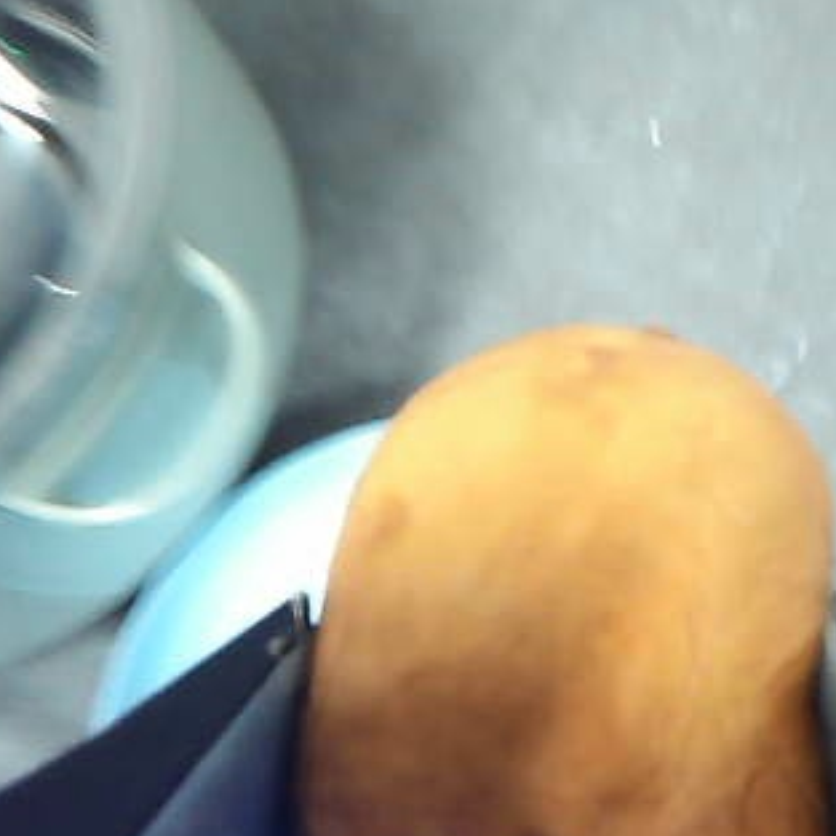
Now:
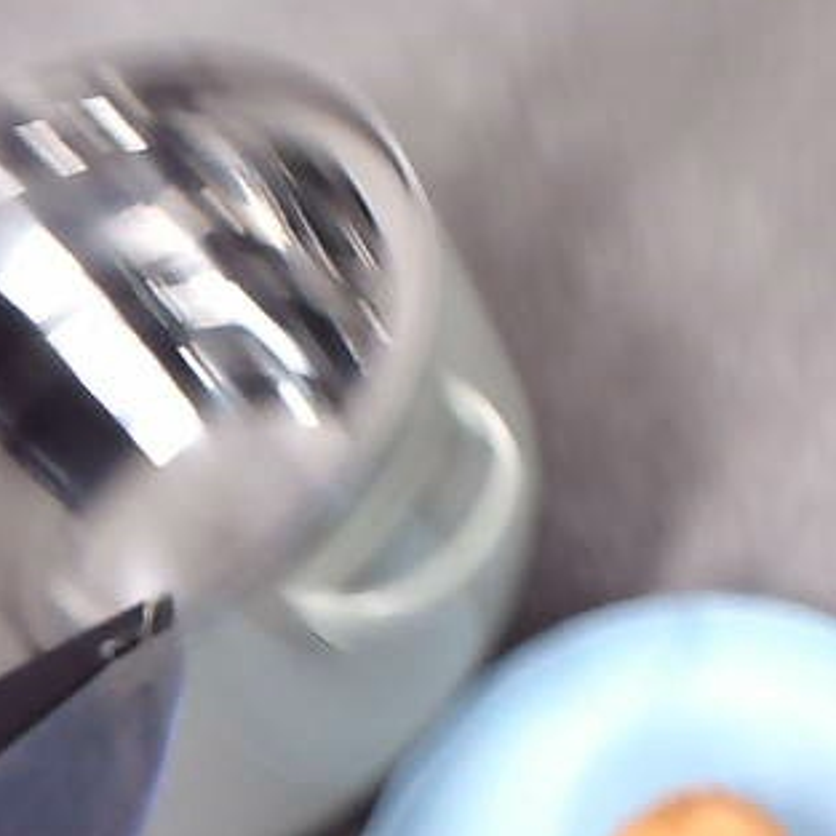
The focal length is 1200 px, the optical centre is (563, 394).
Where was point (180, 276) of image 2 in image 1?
out of view
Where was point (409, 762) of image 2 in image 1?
[170, 565]
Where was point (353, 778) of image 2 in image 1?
[109, 587]
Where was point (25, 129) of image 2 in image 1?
out of view
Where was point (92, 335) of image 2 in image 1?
out of view
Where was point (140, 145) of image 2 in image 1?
out of view
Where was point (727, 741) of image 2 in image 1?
hidden
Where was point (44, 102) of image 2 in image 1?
out of view
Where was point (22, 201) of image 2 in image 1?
out of view
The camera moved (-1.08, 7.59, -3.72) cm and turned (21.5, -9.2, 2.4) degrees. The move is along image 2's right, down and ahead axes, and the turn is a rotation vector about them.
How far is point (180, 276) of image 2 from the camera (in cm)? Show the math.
Same point in image 1: out of view, so can't triangulate
Depth ≈ 43.3 cm
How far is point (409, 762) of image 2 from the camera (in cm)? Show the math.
Same point in image 1: (170, 565)
Lens distortion: small
Corrected for the turn = (170, 565) rotated by (-21.5, 9.2, -2.4) degrees = (356, 1073)
Parallax in y = 1073 - 762 = 311 px
Pixels from centre = 1073 - 394 = 679 px
Depth = (focal length * move down - pixels from centre * move ahead) / parallax = (1200 * 7.59 - 679 * (-3.72)) / 311 = (9108 - (-2525.88)) / 311 = 11633.88 / 311 = 37.4 cm
